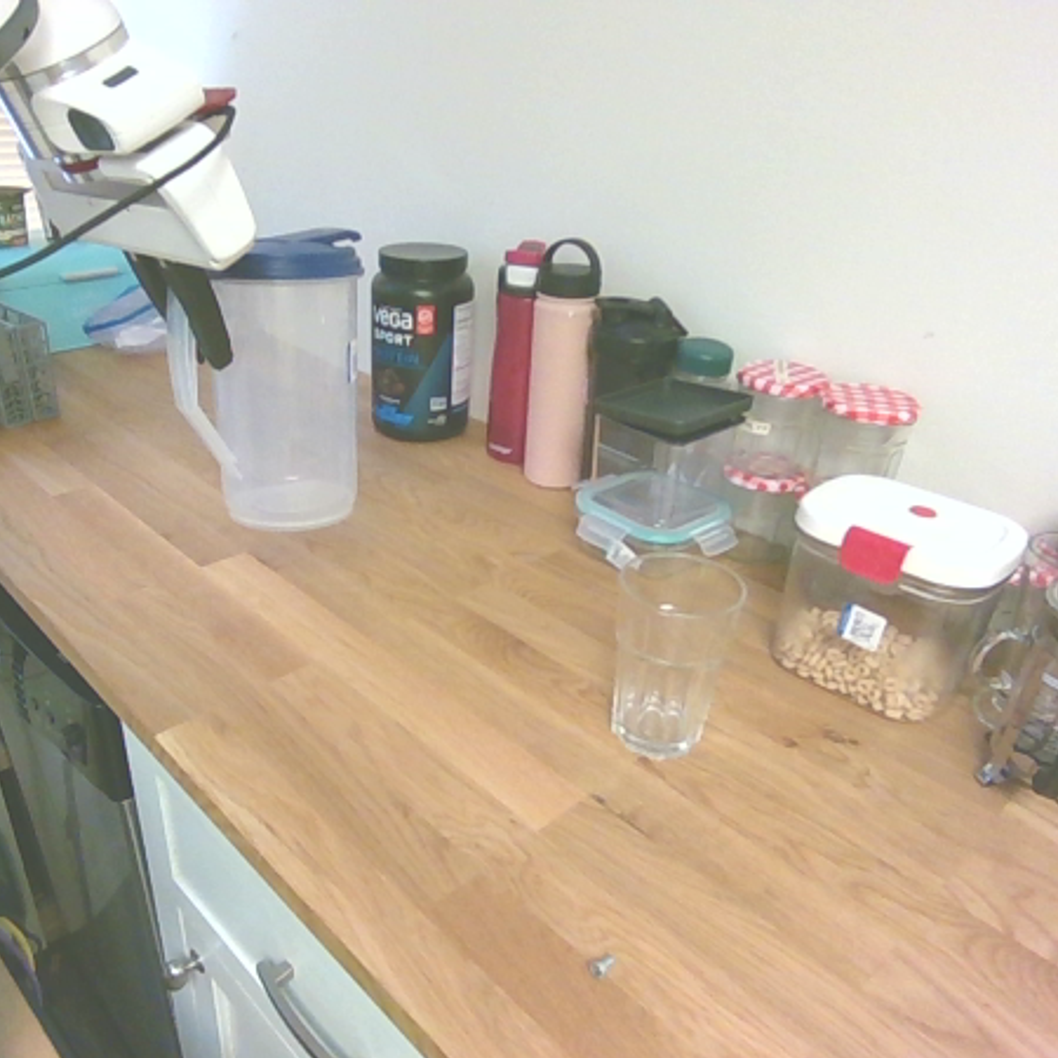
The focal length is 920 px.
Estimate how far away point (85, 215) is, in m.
0.622
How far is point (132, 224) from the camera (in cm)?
58.5
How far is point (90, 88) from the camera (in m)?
0.511
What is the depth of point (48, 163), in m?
0.609
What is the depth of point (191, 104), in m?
0.517
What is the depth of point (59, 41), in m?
0.501
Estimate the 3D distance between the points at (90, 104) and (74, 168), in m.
0.066
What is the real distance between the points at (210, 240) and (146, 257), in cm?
10.9
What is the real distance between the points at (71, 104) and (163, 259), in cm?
11.3
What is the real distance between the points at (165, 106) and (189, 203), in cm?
5.0
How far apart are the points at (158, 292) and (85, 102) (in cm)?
15.3
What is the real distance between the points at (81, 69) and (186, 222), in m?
0.096
